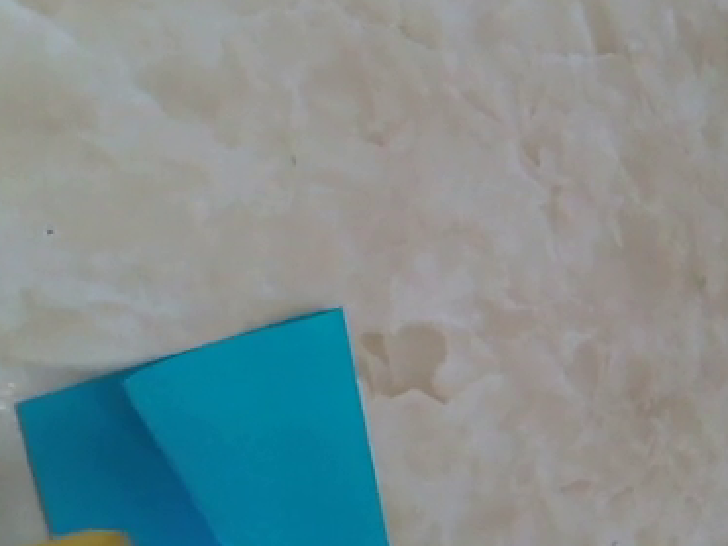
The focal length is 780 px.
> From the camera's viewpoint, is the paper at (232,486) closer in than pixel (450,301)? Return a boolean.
true
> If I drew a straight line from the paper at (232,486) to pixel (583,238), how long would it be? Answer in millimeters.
Just about 196mm.
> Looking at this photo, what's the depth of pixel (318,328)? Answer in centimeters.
Approximately 24.6cm.
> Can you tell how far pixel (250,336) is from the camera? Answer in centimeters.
Somewhere near 23.0cm.
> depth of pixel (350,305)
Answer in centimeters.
About 25.5cm from the camera.
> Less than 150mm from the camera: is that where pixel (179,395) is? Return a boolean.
false
